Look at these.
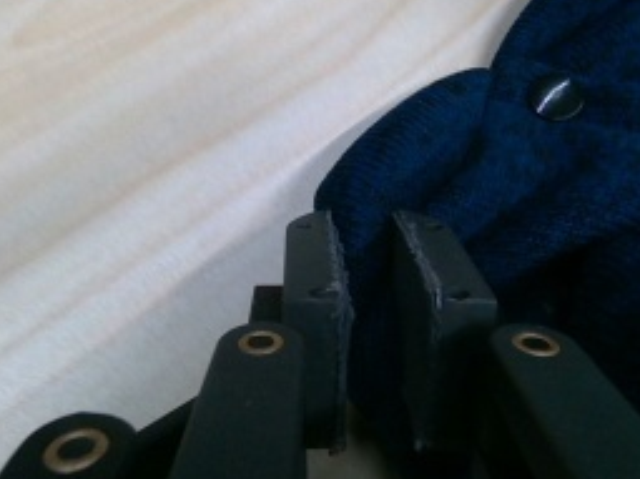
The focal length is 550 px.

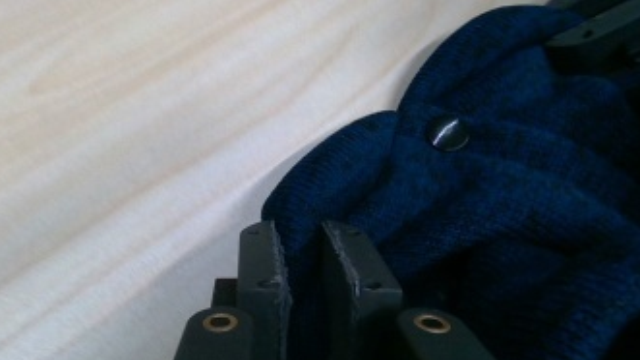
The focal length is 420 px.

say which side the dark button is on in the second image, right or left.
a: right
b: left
a

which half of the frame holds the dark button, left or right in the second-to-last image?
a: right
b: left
a

